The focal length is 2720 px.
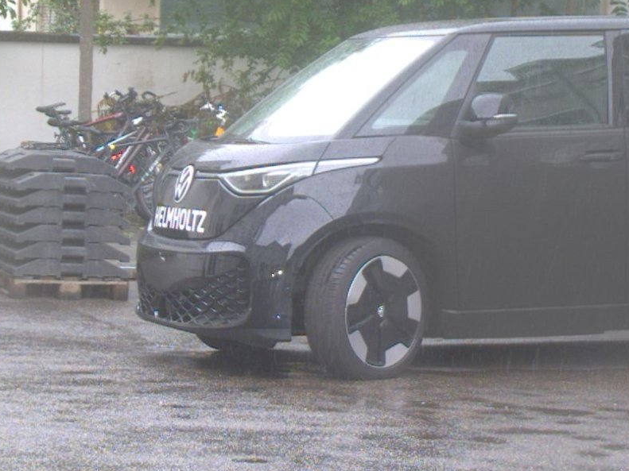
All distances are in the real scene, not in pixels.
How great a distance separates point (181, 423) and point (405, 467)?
1.30 meters

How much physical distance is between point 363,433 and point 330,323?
2.71 metres

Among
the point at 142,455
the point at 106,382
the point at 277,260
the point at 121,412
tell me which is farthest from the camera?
the point at 277,260

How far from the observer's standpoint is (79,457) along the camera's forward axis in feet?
33.8

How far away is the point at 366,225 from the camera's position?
1419 centimetres

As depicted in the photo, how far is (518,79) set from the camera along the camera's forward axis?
52.1 feet

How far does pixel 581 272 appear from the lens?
1421 centimetres

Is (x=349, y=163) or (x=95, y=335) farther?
(x=95, y=335)

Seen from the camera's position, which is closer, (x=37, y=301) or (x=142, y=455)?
(x=142, y=455)

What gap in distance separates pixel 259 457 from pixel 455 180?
3.85 m

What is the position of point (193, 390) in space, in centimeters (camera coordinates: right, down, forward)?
(-56, 72, 1274)

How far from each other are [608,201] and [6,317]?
12.7 feet

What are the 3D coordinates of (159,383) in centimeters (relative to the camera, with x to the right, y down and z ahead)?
(-73, 69, 1289)

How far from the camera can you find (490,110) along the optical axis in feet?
46.2

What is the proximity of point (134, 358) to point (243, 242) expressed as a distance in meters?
0.90

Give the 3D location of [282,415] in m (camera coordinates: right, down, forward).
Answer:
(-0.14, 0.77, 11.81)

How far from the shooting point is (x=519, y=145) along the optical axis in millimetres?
14176

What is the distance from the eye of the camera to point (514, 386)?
13.4 m

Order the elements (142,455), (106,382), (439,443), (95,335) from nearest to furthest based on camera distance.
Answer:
1. (142,455)
2. (439,443)
3. (106,382)
4. (95,335)

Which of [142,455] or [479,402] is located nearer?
[142,455]

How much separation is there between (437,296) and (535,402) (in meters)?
1.59

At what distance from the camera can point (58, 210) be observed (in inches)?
710

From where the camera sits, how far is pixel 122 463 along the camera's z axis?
10.2 meters
